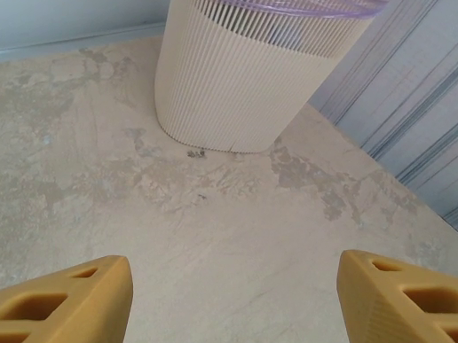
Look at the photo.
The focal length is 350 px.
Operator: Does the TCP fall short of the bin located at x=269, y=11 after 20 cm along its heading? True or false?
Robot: true
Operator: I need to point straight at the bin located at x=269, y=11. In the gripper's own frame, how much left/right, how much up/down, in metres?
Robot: 0.037 m to the right; 0.037 m up
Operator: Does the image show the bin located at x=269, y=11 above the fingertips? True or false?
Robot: true
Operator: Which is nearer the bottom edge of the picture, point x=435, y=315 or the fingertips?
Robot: point x=435, y=315
